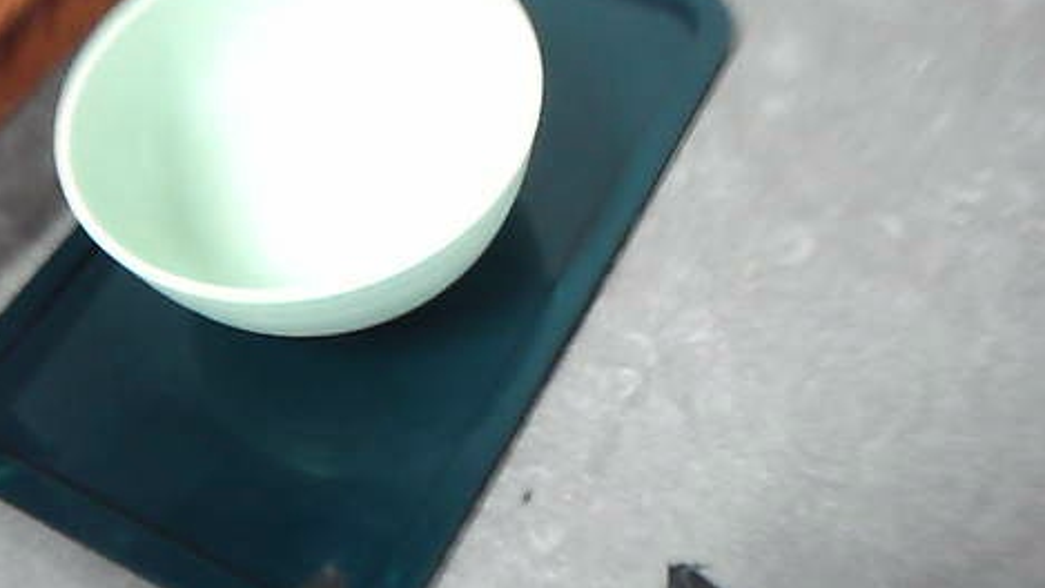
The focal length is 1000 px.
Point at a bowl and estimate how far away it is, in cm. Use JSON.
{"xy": [295, 123], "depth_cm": 33.1}
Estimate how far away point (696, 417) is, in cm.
29.5
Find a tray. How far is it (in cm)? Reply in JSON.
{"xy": [230, 462], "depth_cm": 29.5}
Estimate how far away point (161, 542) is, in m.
0.28
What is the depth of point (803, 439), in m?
0.29
